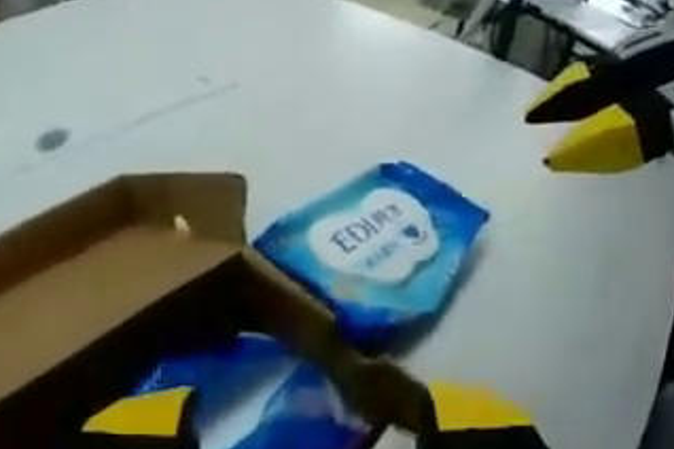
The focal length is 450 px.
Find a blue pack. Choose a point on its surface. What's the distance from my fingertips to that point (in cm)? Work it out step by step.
Where the fingertips would meet: pixel (300, 365), depth ~ 12.4 cm
Blue pack: pixel (380, 248), depth ~ 30.9 cm
Ahead = object depth - fingertip depth = 30.9 - 12.4 = 18.5 cm
Right of the fingertips ~ 5.2 cm
Down from the fingertips ~ -1.2 cm
Total distance = sqrt(ahead**2 + right**2 + down**2) = sqrt(18.5**2 + 5.2**2 + (-1.2)**2) = 19.3 cm
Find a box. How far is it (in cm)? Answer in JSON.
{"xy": [145, 259], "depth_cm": 25.4}
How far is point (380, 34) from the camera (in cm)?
75.9
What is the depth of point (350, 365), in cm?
20.1
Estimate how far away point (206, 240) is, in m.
0.25
